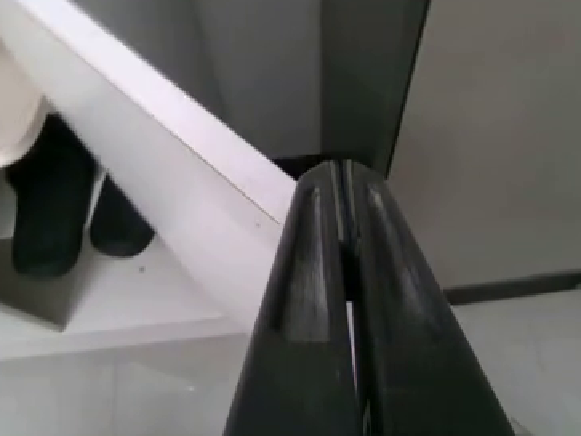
If you measured straight from pixel <418, 58> to pixel <568, 302> with a ruler, what would you get (m)? Leave out the unit. -> 0.817
If I drew a straight line from pixel <31, 23> to pixel <495, 197>, how long would it be (m)? Leave out the unit. -> 0.488
Give the depth of pixel <31, 23> relative to the camera. (Unit: m) Leave out the unit. -> 0.190
